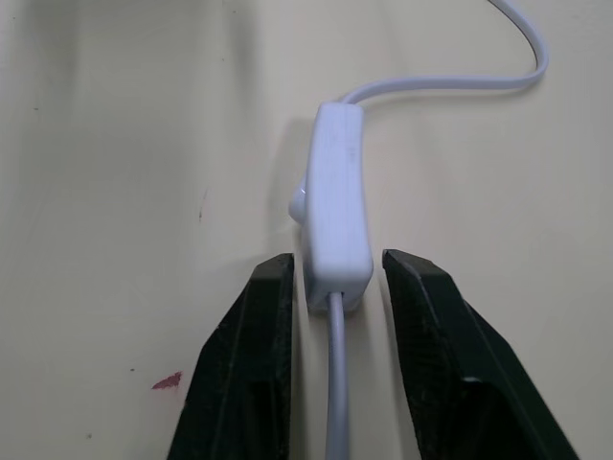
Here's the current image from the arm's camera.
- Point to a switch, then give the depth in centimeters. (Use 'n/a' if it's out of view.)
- (338, 207), 9 centimeters
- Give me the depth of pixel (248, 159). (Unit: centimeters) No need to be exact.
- ~14 centimeters
